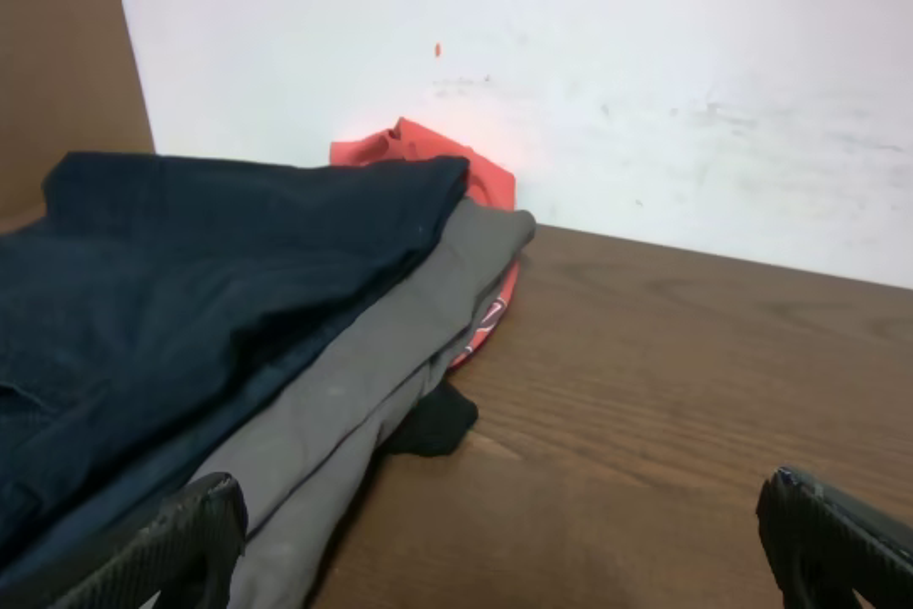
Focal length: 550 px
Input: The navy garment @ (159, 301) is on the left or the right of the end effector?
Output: Easy: left.
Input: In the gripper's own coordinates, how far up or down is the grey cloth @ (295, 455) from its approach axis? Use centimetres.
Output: Shift 10.6 cm down.
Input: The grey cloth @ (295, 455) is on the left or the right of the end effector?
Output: Easy: left.
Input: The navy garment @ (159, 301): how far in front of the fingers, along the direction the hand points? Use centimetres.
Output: The navy garment @ (159, 301): 21.3 cm.
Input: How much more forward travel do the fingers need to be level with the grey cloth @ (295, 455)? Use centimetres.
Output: About 13.0 cm, forward only.
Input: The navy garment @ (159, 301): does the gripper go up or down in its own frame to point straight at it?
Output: Shift down.
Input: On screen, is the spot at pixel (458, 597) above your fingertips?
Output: No.
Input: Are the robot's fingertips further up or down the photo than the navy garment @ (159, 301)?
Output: The robot's fingertips are further down in the photo.
